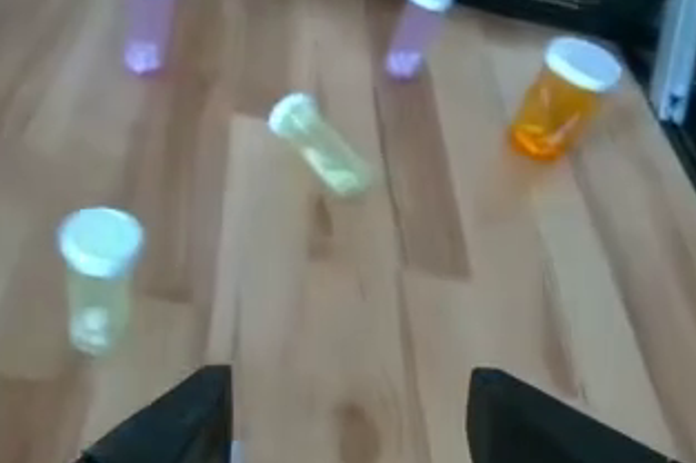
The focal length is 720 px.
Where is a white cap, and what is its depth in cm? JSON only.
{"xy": [98, 234], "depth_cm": 25.5}
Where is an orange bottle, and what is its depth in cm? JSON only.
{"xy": [577, 79], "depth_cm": 41.9}
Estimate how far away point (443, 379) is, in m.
0.331
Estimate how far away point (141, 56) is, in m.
0.419
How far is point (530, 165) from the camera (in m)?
0.460
